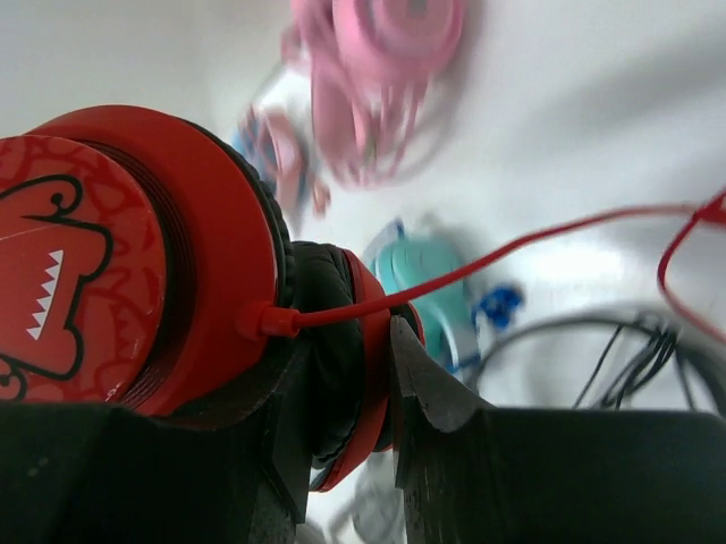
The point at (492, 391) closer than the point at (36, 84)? yes
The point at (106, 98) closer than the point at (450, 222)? no
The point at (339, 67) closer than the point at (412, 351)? no
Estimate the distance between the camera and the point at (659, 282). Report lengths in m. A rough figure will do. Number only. 0.27
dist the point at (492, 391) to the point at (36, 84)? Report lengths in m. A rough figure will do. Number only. 0.64
